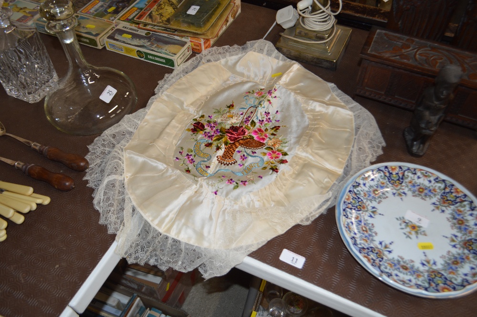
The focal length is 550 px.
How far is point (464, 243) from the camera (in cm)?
96.5
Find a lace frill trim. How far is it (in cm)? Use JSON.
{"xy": [175, 250], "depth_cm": 99.1}
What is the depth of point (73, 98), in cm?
123.2
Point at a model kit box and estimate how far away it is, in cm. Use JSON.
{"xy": [148, 46], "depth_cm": 133.4}
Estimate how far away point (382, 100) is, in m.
1.19
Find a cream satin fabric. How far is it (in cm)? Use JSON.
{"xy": [248, 202], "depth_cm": 102.6}
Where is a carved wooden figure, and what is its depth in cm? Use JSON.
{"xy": [431, 110], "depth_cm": 102.3}
